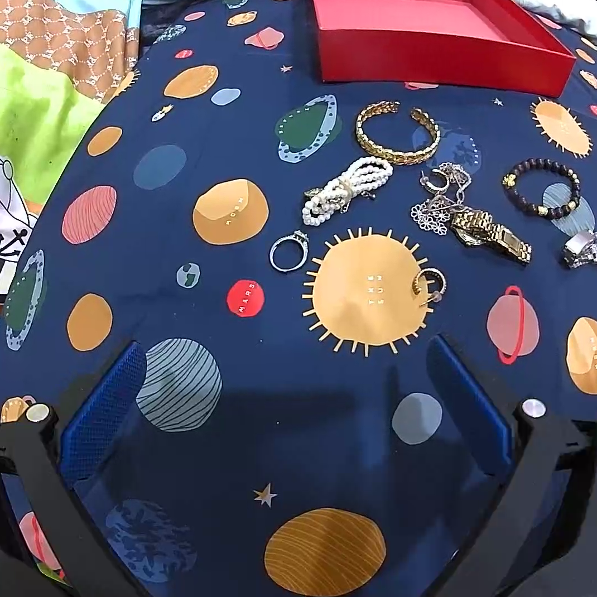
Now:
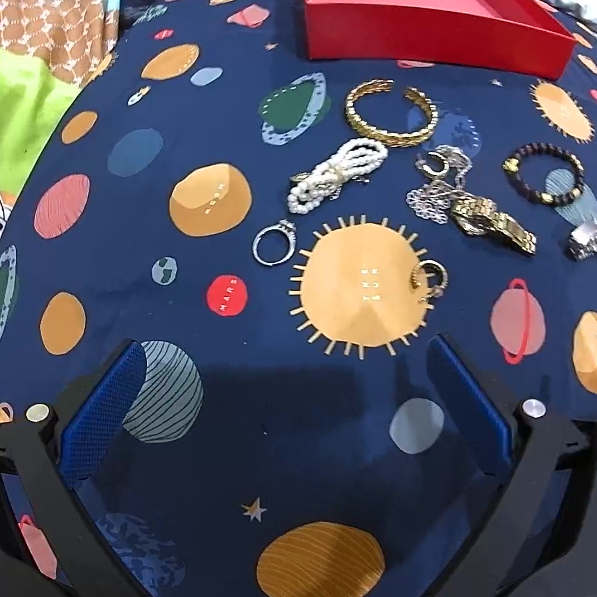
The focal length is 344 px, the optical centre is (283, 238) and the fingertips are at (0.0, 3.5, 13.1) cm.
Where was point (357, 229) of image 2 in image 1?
[365, 240]
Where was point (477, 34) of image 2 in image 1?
[480, 56]
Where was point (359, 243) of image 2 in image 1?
[366, 252]
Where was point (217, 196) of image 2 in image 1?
[237, 208]
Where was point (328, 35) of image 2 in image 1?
[340, 59]
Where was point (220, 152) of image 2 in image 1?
[239, 168]
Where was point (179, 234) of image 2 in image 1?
[202, 243]
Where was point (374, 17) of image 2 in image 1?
[383, 41]
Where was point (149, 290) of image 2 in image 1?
[173, 293]
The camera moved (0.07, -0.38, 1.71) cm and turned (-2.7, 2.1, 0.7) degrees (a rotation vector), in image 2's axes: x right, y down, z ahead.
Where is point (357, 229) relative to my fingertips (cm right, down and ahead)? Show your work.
Same point in image 1: (365, 240)
Lens distortion: small
Corrected for the turn = (365, 240) rotated by (2.7, -2.1, -0.7) degrees = (352, 223)
Disparity in y = 223 - 229 = -6 px, too small to triangulate
Estimated depth ≈ 16.8 cm
Right of the camera = (x - centre x) * depth / focal length = (357 - 283) * 16.8 / 344 = 3.6 cm
Down from the camera = (y - centre y) * depth / focal length = (229 - 238) * 16.8 / 344 = -0.4 cm
Offset = (right, down, depth) - fingertips = (3.6, -0.4, 16.8) - (0.0, 3.5, 13.1) = (3.6, -3.9, 3.7) cm
Is that point where the fingertips would close? no
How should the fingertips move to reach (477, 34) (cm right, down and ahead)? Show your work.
Same point in image 1: (480, 56)
Lens distortion: too large to triangulate
Estimated depth ≈ 19.5 cm
Right of the camera ≈ 14.7 cm
Down from the camera ≈ -15.3 cm
Offset = (right, down, depth) - fingertips = (14.7, -15.3, 19.5) - (0.0, 3.5, 13.1) = (14.7, -18.8, 6.4) cm
Is that point where the fingertips would close? no
